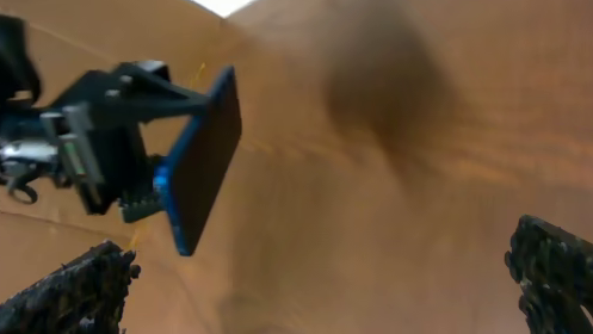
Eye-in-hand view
Is the phone left or right of the gripper, and by how much? (in inches)
Answer: That's 2.8 in left.
Distance from the jaw tips to the phone along the approach axis? (in inches)
Answer: 6.5 in more.
